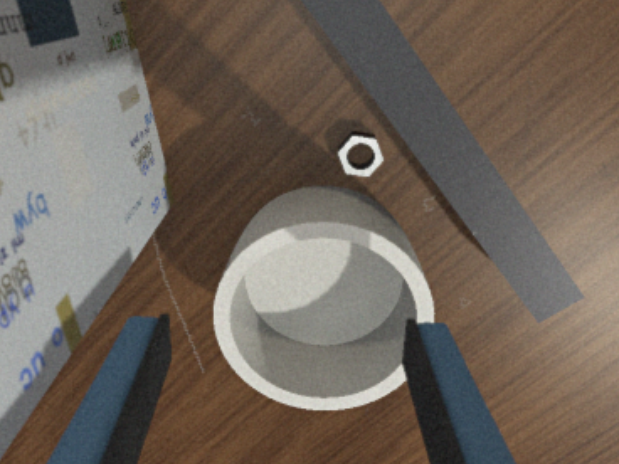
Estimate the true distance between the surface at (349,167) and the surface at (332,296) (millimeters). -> 36 mm
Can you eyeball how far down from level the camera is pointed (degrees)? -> 65 degrees
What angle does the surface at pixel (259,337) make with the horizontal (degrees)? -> 87 degrees
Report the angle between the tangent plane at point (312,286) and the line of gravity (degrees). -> 90 degrees
